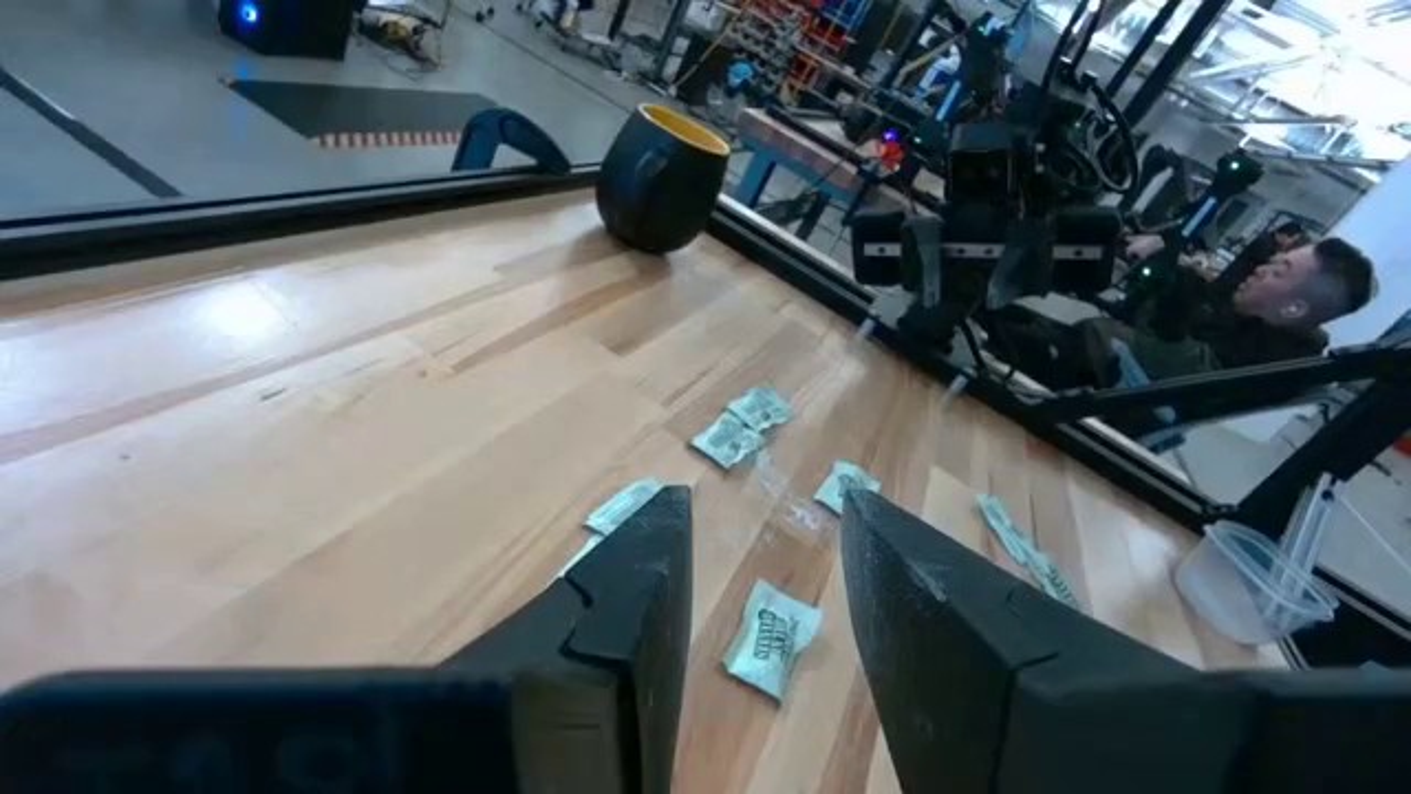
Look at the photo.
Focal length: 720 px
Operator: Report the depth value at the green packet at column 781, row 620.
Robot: 33.2 centimeters.
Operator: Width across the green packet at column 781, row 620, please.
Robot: 2.8 centimeters.
